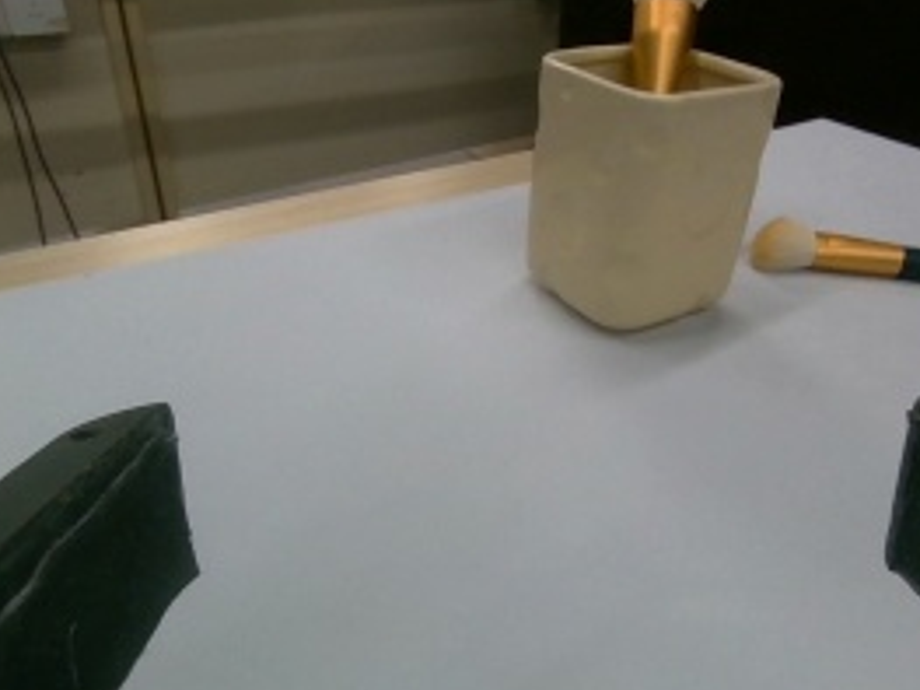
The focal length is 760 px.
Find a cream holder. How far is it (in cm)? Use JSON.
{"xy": [645, 159], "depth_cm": 29.6}
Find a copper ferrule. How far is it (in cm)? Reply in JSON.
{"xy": [666, 15], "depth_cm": 33.4}
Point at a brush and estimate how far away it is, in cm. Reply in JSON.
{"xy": [788, 250], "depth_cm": 40.3}
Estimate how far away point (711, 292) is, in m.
0.35
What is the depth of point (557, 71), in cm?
31.7
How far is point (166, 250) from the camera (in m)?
0.45
